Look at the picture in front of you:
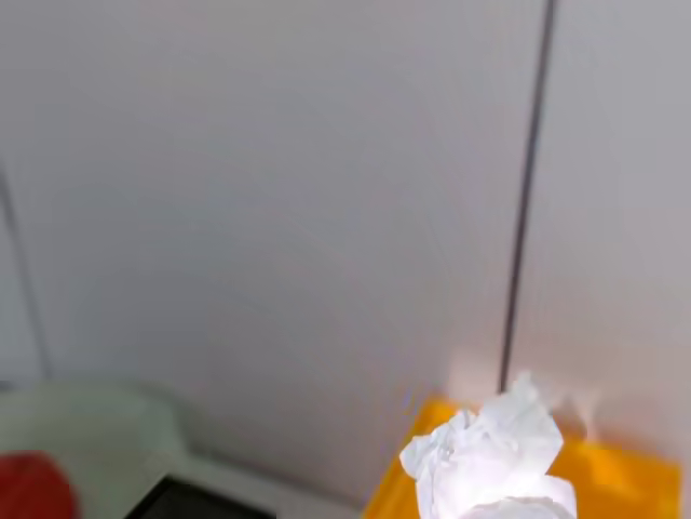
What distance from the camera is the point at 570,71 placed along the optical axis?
0.313 metres

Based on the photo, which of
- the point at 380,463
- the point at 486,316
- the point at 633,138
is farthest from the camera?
the point at 380,463

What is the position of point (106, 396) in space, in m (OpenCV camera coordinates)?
(-0.194, 0.107, 0.520)

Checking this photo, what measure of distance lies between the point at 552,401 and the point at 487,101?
0.179 metres

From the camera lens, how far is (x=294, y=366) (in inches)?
18.71

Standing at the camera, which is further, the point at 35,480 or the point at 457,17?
the point at 35,480

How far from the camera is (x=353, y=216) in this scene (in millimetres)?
409

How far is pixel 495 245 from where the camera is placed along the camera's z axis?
364 mm

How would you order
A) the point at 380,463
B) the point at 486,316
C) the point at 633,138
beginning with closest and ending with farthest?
1. the point at 633,138
2. the point at 486,316
3. the point at 380,463

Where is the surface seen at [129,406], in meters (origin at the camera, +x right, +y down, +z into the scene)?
(-0.175, 0.113, 0.515)

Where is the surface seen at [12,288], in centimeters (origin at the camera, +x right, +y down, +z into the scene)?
(-29.2, 2.3, 56.7)

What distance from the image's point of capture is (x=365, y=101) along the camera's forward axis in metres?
0.375

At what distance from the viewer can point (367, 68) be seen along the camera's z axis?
367 millimetres

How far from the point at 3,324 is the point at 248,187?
1.007 ft

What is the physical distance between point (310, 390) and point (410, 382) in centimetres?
8.5

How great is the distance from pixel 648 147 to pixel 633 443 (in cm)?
17.1

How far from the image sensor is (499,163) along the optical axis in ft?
1.135

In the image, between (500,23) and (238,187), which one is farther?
(238,187)

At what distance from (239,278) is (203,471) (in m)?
0.157

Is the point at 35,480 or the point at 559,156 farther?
the point at 35,480

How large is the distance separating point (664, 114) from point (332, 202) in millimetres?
193

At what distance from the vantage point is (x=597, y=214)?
334 mm

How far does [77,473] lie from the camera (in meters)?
0.487
